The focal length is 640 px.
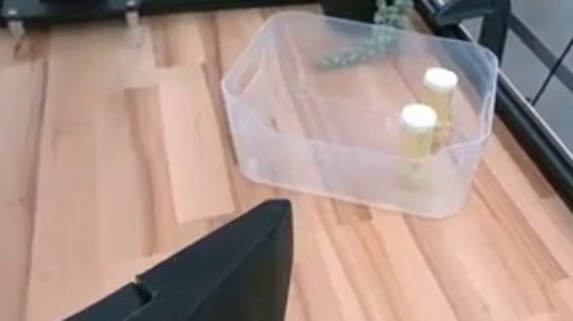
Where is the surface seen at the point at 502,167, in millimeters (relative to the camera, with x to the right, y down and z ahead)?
(183, 7, 523)

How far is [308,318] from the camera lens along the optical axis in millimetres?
419

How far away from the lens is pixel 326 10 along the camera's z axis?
68.3cm

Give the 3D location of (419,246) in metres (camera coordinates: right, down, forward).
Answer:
(0.097, 0.062, 0.460)

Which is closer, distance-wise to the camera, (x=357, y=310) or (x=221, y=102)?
(x=357, y=310)

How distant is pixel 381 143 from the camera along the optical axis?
0.546 metres

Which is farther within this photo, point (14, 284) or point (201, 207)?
point (201, 207)

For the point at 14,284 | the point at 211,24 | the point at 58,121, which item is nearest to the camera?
the point at 14,284

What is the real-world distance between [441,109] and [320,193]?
0.129 metres

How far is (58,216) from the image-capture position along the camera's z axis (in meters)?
0.490

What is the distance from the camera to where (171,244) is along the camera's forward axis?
0.468 metres

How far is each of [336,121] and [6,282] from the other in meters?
0.273

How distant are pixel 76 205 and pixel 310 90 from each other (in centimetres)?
22.2

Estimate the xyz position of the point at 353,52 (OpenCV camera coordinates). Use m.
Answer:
(0.061, -0.096, 0.567)

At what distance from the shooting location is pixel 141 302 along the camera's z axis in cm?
7.3

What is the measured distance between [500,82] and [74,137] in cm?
37.4

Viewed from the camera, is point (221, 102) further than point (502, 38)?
No

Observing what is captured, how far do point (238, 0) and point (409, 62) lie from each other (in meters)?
0.248

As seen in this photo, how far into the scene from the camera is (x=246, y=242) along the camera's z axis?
0.293 feet

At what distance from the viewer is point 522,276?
436 millimetres

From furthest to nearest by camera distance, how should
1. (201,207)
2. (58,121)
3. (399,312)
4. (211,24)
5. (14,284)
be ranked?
1. (211,24)
2. (58,121)
3. (201,207)
4. (14,284)
5. (399,312)

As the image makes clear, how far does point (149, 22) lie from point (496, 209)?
41.1 cm

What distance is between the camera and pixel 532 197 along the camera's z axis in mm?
495
